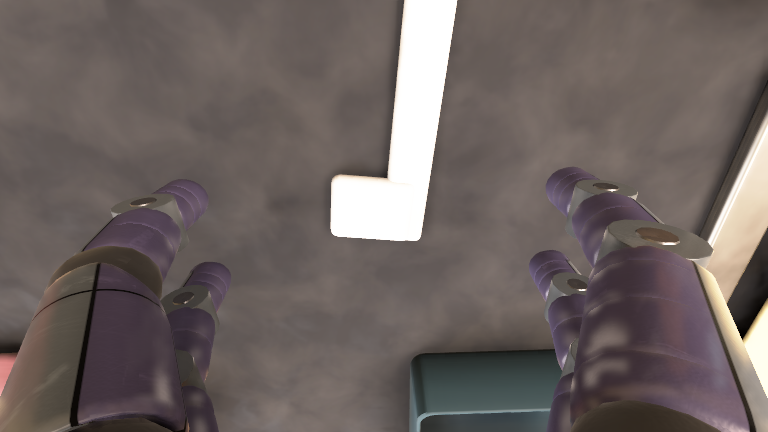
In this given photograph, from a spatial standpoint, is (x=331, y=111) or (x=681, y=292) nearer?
(x=681, y=292)

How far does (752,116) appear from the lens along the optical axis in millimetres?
173

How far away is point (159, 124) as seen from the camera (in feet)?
0.562

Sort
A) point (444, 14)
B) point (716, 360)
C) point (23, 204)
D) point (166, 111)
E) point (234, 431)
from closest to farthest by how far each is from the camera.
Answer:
point (716, 360), point (444, 14), point (166, 111), point (23, 204), point (234, 431)

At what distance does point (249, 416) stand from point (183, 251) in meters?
0.170

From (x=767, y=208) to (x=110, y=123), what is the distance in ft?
1.269

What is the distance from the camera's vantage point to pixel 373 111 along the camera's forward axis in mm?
170

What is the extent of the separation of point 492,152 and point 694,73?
111 mm

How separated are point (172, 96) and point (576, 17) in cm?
21.2

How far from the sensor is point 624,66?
0.535ft

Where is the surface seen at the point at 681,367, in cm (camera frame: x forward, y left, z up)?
(4.3, -4.2, -2.1)

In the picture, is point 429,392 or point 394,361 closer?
point 429,392

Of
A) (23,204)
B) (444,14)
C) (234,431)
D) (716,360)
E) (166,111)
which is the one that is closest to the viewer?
(716,360)

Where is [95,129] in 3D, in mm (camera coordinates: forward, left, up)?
(172, 160, 48)

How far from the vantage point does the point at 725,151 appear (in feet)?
0.599

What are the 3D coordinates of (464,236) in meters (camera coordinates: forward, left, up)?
(0.203, -0.053, -0.013)

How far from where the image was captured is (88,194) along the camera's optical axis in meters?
0.187

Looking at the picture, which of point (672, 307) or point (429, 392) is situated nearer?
point (672, 307)

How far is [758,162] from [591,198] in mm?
157

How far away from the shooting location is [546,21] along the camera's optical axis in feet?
0.505

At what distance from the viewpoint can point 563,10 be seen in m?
0.152

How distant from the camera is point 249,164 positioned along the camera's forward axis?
18.1 cm

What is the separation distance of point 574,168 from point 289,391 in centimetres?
26.7
